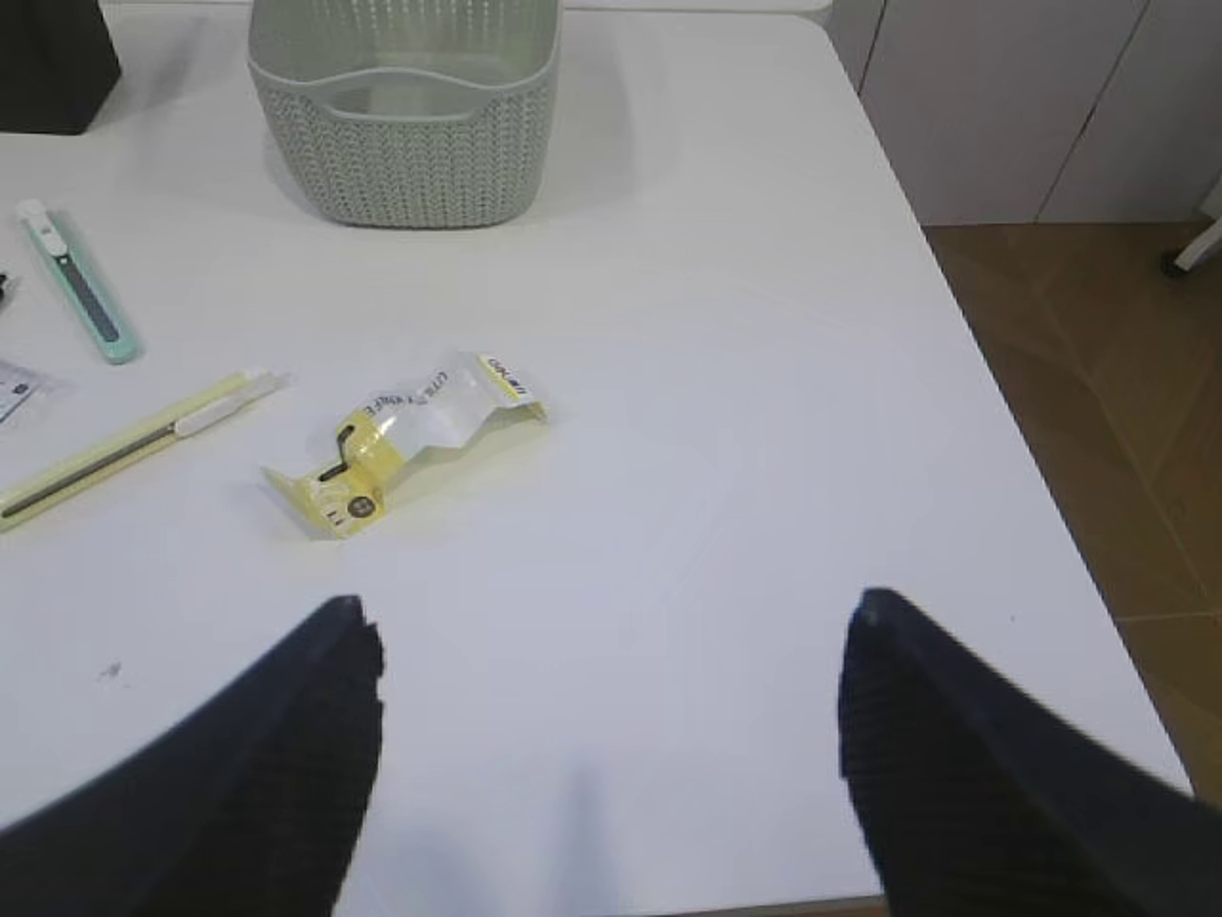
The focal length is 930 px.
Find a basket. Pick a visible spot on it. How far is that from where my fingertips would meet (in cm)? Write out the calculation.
Where the fingertips would meet: pixel (606, 620), depth: about 12.1 cm
Basket: pixel (430, 144), depth: about 45.8 cm
Ahead = object depth - fingertip depth = 45.8 - 12.1 = 33.7 cm
Right of the fingertips: about -8.9 cm
Down from the fingertips: about -16.2 cm
Distance = sqrt(ahead^2 + right^2 + down^2) = sqrt(33.7^2 + (-8.9)^2 + (-16.2)^2) = 38.4 cm
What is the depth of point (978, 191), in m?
1.55
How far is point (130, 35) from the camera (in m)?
0.62
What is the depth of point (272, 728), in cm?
8.5
